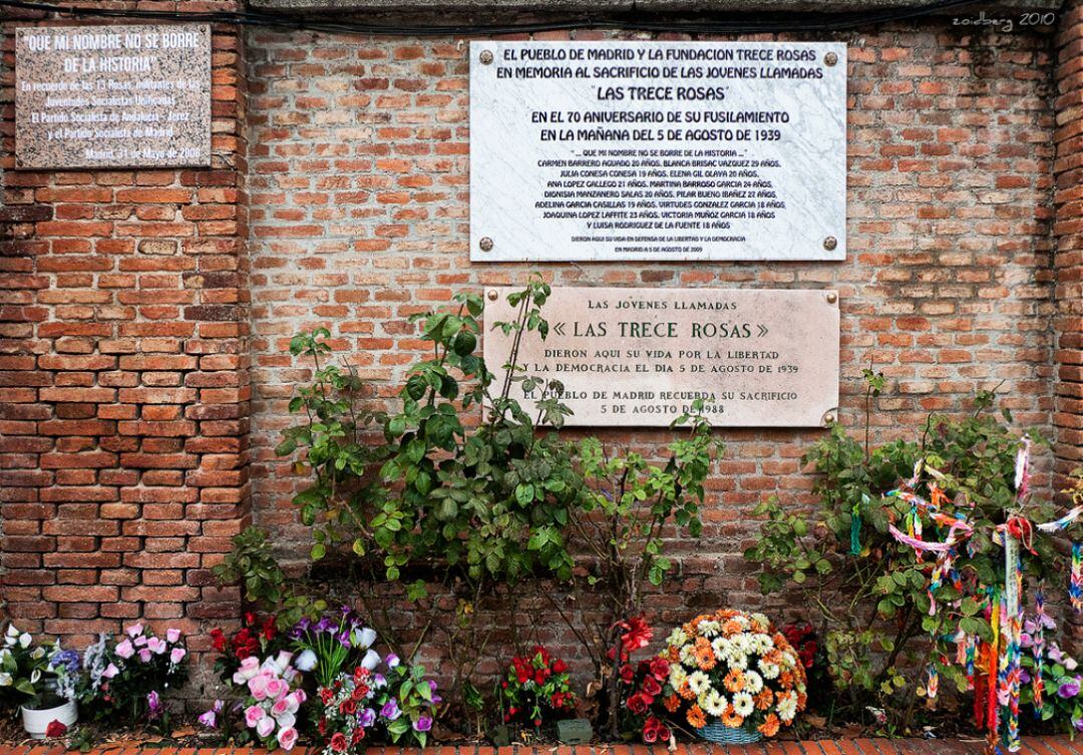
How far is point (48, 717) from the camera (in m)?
3.812
